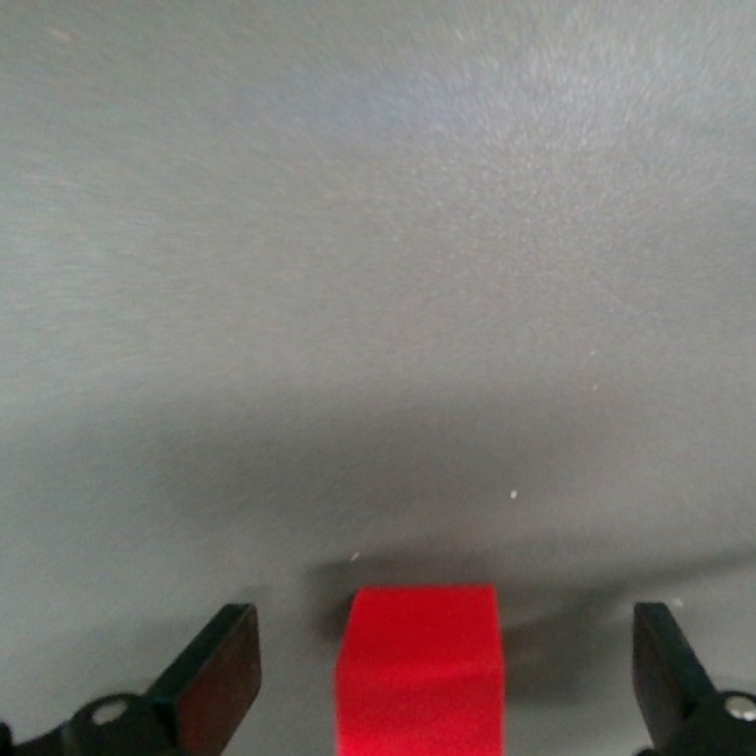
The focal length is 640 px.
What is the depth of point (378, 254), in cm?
14.1
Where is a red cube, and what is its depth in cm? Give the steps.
Position in the image: (420, 688)
Endpoints: (335, 690), (504, 690)
Size in pixels = 504 − 335 = 169 px
True size ≈ 3.2 cm
Distance from the camera = focal length × true size / size in pixels = 640 × 3.2 / 169 = 12.1 cm
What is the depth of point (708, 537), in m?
0.156
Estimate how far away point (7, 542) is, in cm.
14.9
